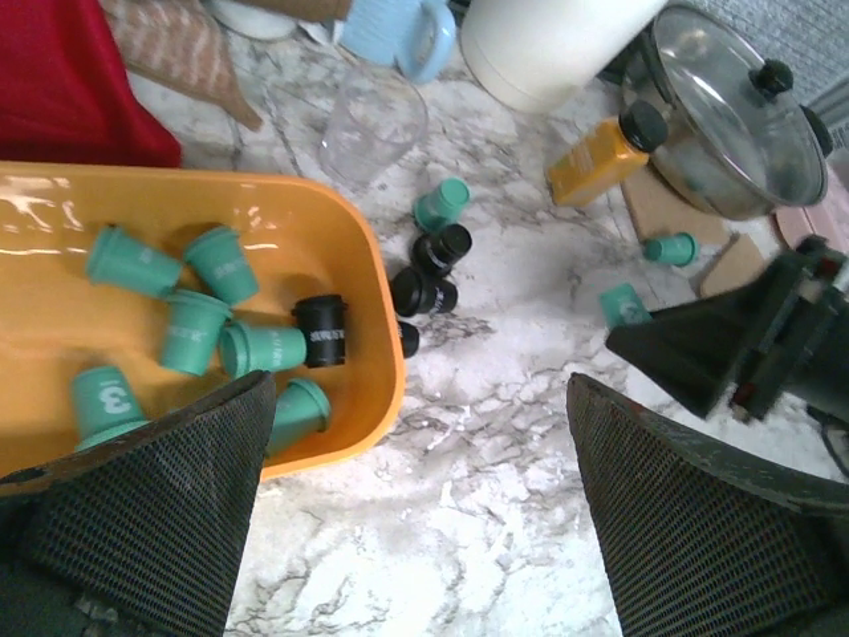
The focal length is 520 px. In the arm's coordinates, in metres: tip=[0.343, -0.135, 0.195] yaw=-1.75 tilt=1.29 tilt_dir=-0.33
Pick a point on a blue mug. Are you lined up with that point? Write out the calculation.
Blue mug: at (385, 32)
Going straight down, the gripper lands at: (280, 449)
Error right in the picture ≈ 0.047 m
Error up in the picture ≈ 0.320 m
Picture right, in the arm's axes = (cos(yaw), sin(yaw)) = (cos(-1.75), sin(-1.75)) = (-0.178, -0.984)
Picture up, in the arm's axes = (-sin(yaw), cos(yaw)) = (0.984, -0.178)
Move = error right · picture right + error up · picture up = 0.047 · (-0.178, -0.984) + 0.320 · (0.984, -0.178) = (0.307, -0.103) m
New position = tip + move = (0.343, -0.135) + (0.307, -0.103) = (0.650, -0.238) m
Distance to move = √(0.307² + (-0.103)²) = 0.324 m
Lined up (within 0.02 m)? 0.324 ≥ 0.02, so no
